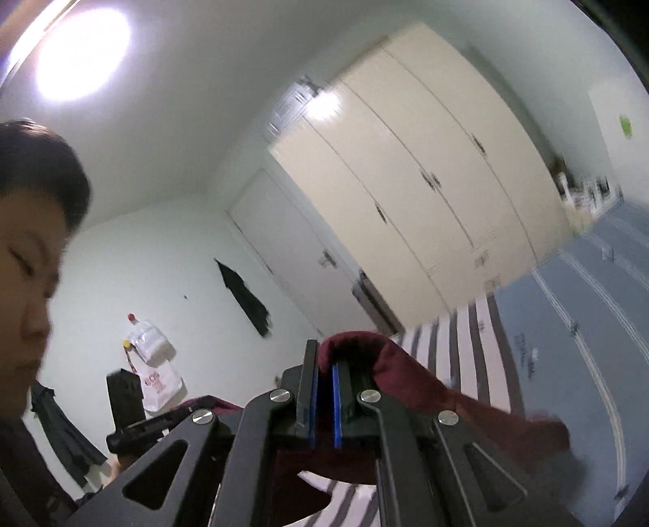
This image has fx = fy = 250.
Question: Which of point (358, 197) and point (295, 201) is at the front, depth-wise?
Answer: Point (358, 197)

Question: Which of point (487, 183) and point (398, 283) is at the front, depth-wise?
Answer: Point (487, 183)

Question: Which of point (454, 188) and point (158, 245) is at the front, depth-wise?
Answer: Point (454, 188)

